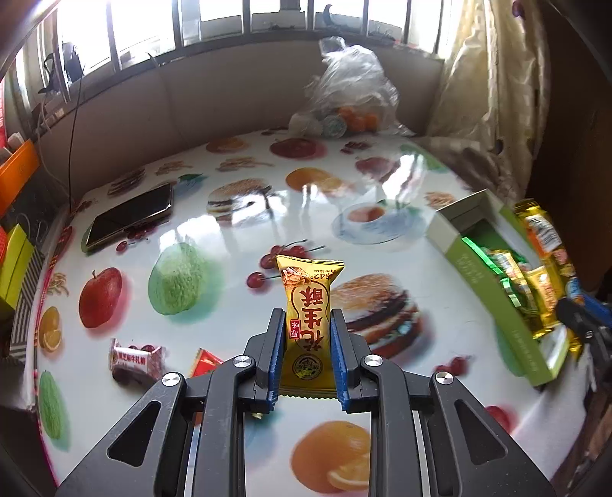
Q1. Has the fruit-print table at <230, 237> got more than 40 centimeters of space between it and the camera? Write 1 for yes and 0 for no.
A1. 0

Q2. I need to know if the phone at <130, 218> is closer than 60 centimeters to the camera. Write 1 for yes and 0 for no.
A2. 1

Q3. In the actual world, the phone at <130, 218> is how far from the fruit-print table at <230, 237>? In centimeters, please. Digits only.
A3. 16.9

Q4. Please verify whether the lens is less than 30 centimeters from the red packet at <205, 361>. Write 1 for yes and 0 for no.
A4. 1

Q5. Can you measure the pink-white candy at <134, 361> to the red packet at <205, 361>? In centimeters, please. Digits only.
A5. 6.8

Q6. At what distance from the camera does the pink-white candy at <134, 361> appear? In centimeters, please. Digits only.
A6. 14.7

Q7. What depth does the camera see the spot at <123, 148> at? In centimeters, please. Digits only.
A7. 34.4

Q8. Could you figure out which of the short gold peanut-candy packet at <308, 306> and the box at <482, 279> is farther away?
A8. box

